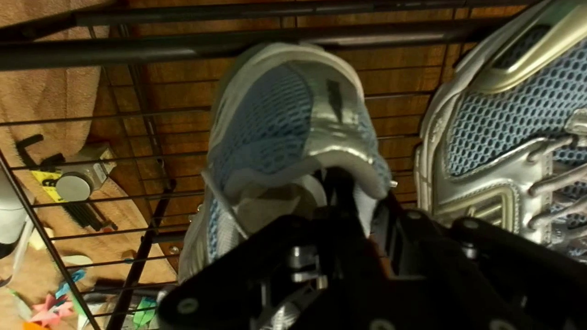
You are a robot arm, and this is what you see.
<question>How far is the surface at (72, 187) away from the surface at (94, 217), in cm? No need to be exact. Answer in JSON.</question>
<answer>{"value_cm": 16}</answer>
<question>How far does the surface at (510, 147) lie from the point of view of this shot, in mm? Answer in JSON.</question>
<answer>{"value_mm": 181}</answer>
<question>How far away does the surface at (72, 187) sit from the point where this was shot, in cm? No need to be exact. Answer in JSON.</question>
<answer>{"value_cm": 46}</answer>
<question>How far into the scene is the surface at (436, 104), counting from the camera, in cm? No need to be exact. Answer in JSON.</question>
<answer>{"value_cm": 21}</answer>
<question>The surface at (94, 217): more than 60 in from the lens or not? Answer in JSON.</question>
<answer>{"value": false}</answer>
